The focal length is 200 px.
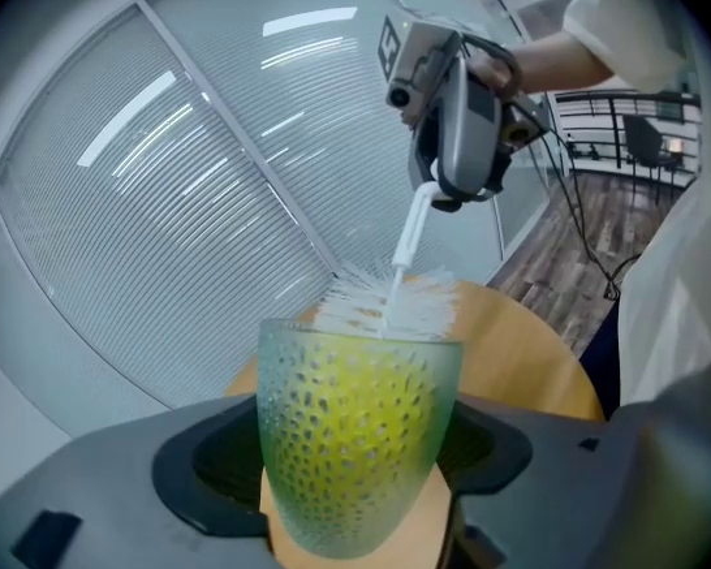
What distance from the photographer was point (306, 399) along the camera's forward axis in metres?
0.07

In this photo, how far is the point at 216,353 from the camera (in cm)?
65.9

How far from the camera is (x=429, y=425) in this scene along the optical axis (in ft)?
0.24

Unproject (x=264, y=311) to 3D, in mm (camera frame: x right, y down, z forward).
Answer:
(-350, 103, 709)

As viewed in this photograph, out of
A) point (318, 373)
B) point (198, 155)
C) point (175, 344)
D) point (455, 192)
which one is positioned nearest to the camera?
point (318, 373)

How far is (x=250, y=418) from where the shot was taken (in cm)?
7.6

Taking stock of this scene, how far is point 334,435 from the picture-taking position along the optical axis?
0.206 ft

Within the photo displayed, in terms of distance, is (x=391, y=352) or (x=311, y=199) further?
(x=311, y=199)

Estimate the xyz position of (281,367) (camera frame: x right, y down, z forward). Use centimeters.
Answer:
(-3.0, 3.4, 7.3)

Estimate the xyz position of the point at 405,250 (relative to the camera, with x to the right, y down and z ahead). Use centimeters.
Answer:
(2.3, -1.6, 9.1)

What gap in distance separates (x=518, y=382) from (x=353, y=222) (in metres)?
0.70

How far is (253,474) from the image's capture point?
0.234 ft

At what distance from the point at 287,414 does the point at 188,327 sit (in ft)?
2.62

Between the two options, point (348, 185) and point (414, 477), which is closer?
point (414, 477)

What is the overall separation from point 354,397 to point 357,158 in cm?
80.0

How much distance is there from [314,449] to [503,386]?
31.1 cm

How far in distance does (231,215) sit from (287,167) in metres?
0.25

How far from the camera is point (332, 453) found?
0.205 feet

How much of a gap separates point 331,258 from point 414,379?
695 mm

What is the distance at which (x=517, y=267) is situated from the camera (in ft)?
3.84

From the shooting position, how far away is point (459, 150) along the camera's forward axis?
0.293ft

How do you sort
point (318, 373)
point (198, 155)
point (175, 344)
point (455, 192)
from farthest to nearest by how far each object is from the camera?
point (175, 344)
point (198, 155)
point (455, 192)
point (318, 373)
